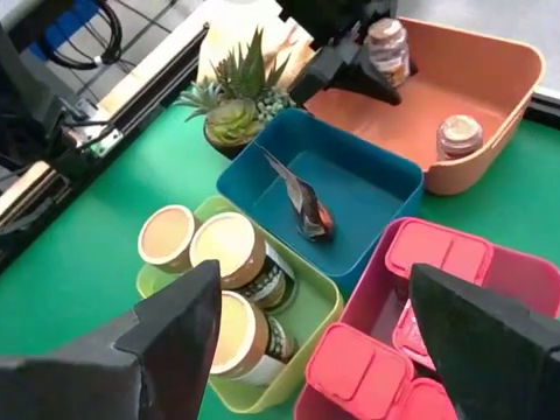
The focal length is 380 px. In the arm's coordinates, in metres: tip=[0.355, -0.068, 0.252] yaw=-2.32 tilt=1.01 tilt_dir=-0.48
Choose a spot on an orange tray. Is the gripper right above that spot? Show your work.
Orange tray: at (481, 70)
Spot straight below the gripper: (401, 377)
Gap right in the picture ≈ 0.124 m
Gap up in the picture ≈ 0.290 m
Picture right, in the arm's axes = (cos(yaw), sin(yaw)) = (cos(-2.32), sin(-2.32)) = (-0.681, -0.732)
Picture up, in the arm's axes = (-sin(yaw), cos(yaw)) = (0.732, -0.681)
Move = gap right × picture right + gap up × picture up = 0.124 × (-0.681, -0.732) + 0.290 × (0.732, -0.681) = (0.128, -0.288) m
Goal = tip + move = (0.355, -0.068) + (0.128, -0.288) = (0.483, -0.356) m
Distance to move = √(0.128² + (-0.288)²) = 0.315 m
Lined up (within 0.02 m)? 0.315 ≥ 0.02, so no
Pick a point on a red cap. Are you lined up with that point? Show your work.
Red cap: at (359, 372)
Spot straight below the gripper: (401, 377)
Gap right in the picture ≈ -0.025 m
Gap up in the picture ≈ 0.005 m
Picture right, in the arm's axes = (cos(yaw), sin(yaw)) = (cos(-2.32), sin(-2.32)) = (-0.681, -0.732)
Picture up, in the arm's axes = (-sin(yaw), cos(yaw)) = (0.732, -0.681)
Move = gap right × picture right + gap up × picture up = -0.025 × (-0.681, -0.732) + 0.005 × (0.732, -0.681) = (0.021, 0.015) m
Goal = tip + move = (0.355, -0.068) + (0.021, 0.015) = (0.376, -0.053) m
Distance to move = √(0.021² + 0.015²) = 0.026 m
Lined up (within 0.02 m)? 0.026 ≥ 0.02, so no
